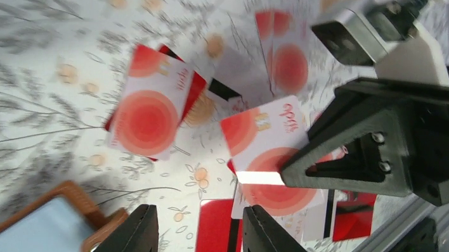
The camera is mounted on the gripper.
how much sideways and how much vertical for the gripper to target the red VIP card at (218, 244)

right: 18 mm and down: 150 mm

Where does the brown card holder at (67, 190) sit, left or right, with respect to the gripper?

left

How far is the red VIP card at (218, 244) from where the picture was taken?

approximately 265 mm

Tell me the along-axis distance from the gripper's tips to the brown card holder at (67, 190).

approximately 69 mm

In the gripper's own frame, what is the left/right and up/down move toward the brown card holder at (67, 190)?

left: 87 mm and down: 46 mm

